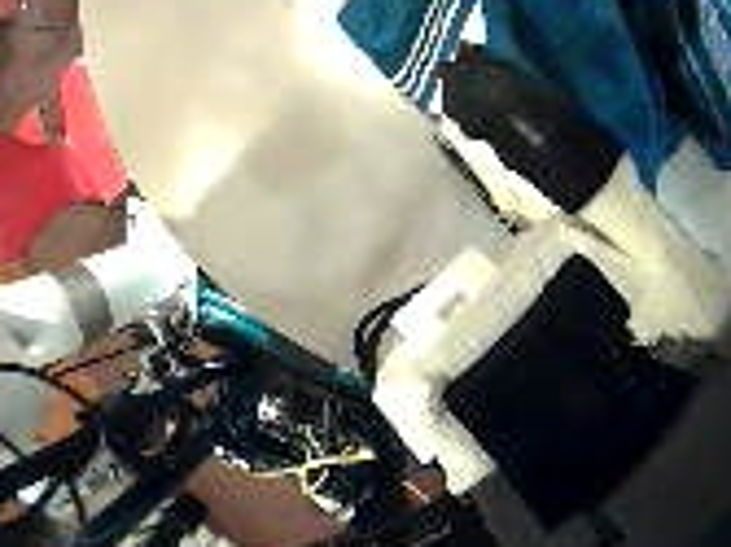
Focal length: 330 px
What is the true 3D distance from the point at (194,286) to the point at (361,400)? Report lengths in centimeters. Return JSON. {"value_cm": 25.8}
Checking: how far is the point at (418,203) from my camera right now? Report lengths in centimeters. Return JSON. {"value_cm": 22.7}
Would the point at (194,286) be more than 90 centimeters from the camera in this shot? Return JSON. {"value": false}
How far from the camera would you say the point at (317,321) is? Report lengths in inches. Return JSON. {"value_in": 11.4}
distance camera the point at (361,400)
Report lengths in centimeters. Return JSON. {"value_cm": 43.0}
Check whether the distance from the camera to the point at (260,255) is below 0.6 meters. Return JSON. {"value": true}
